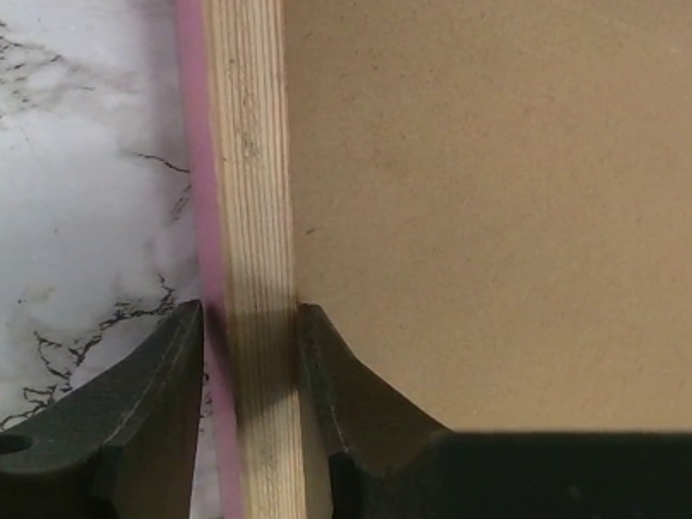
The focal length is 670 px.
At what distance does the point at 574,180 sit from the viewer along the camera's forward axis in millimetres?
179

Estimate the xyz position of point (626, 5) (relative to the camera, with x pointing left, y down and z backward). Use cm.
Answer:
(-6.8, -6.2, -16.7)

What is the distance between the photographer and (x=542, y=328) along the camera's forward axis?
7.57 inches

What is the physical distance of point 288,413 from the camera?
0.149 m

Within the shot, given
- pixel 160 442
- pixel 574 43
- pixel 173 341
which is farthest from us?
pixel 574 43

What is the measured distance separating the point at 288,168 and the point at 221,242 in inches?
0.76

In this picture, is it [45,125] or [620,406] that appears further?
[620,406]

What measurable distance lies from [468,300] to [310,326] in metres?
0.062

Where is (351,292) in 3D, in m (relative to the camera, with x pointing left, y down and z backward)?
(-0.001, 0.008, -0.159)

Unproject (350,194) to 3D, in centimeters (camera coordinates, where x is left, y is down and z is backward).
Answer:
(-0.1, -1.4, -14.9)

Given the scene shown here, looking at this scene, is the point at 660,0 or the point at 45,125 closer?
the point at 45,125

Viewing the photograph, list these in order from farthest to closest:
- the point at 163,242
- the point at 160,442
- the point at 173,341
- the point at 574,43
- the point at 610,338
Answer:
1. the point at 610,338
2. the point at 574,43
3. the point at 163,242
4. the point at 173,341
5. the point at 160,442

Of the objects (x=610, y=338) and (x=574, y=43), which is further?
(x=610, y=338)

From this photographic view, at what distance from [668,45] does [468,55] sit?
0.062m

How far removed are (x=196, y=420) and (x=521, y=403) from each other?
10.4 cm

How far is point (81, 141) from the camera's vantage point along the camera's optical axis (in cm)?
12.7

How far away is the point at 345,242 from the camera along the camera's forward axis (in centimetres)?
15.3

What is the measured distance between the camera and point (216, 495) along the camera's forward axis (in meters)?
0.172

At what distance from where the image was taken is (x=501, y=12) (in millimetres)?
151

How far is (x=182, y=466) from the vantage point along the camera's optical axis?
0.116 metres

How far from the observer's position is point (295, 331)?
0.467 ft

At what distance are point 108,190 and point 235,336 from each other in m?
0.039
